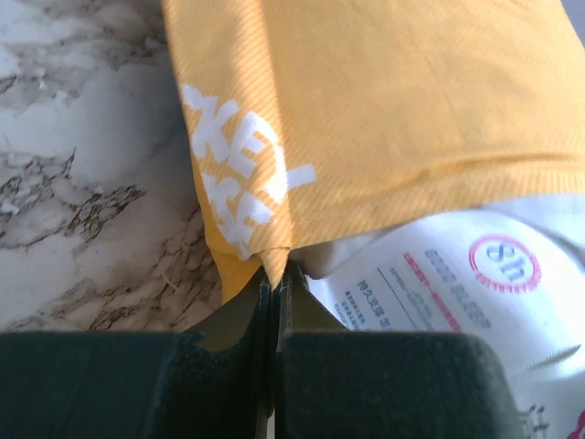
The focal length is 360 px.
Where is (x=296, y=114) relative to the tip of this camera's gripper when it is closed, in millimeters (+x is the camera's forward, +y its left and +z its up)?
(14, -8, 68)

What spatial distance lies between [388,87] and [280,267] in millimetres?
106

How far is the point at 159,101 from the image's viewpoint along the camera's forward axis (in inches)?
12.34

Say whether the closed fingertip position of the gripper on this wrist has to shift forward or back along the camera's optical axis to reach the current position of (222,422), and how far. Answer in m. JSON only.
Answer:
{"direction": "back", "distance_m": 0.098}

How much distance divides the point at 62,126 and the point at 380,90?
212 millimetres

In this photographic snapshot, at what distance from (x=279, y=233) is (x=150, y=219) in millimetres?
193

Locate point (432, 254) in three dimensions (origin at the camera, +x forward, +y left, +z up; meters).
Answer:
(0.138, -0.053, -0.012)

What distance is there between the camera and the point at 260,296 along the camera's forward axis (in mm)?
102

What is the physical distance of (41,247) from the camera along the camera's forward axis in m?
0.220

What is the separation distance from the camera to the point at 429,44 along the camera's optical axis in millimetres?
184

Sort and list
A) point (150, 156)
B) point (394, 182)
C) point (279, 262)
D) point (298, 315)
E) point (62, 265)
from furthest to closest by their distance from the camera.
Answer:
point (150, 156) → point (62, 265) → point (394, 182) → point (279, 262) → point (298, 315)

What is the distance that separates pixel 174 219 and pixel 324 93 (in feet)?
0.622

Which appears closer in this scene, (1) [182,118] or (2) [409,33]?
(2) [409,33]

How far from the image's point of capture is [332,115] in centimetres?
16.5

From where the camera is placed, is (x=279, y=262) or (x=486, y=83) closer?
(x=279, y=262)

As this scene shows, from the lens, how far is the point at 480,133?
0.539 ft

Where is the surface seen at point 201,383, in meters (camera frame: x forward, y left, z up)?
(0.040, 0.011, -0.018)

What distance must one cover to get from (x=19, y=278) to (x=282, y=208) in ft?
0.581

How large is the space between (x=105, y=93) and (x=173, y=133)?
0.063m

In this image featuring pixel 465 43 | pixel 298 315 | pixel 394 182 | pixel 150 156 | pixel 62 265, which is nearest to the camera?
pixel 298 315

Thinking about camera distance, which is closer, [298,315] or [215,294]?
[298,315]

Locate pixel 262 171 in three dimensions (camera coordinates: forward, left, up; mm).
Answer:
(140, 13, 21)

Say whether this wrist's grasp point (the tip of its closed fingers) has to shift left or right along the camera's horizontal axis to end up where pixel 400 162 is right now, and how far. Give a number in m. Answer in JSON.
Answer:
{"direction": "right", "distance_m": 0.053}

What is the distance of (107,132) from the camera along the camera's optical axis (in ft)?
0.880

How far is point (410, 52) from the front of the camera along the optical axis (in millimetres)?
182

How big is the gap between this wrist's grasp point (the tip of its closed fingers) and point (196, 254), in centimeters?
18.9

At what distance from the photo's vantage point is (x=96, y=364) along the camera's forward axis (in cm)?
3.1
